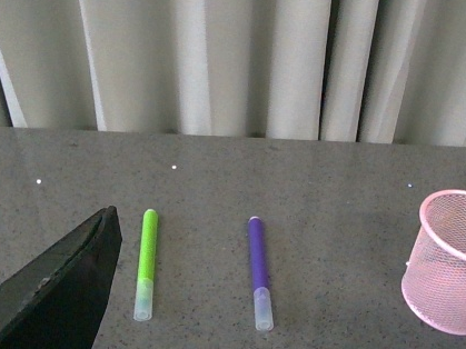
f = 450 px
Relative to the camera, the purple pen near (x=256, y=229) sits at a depth of 0.481 metres.
With respect to the gripper tips, the lateral displacement of the purple pen near (x=256, y=229) is 0.006 metres left.
